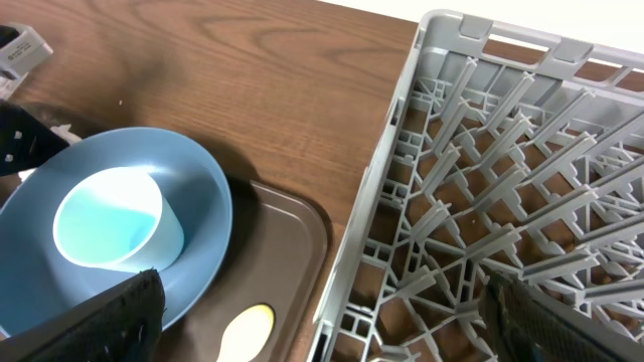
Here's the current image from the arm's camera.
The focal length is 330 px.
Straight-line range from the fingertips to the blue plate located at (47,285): 31.2 centimetres.
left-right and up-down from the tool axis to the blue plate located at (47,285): Left 24.1 centimetres / down 13.3 centimetres.
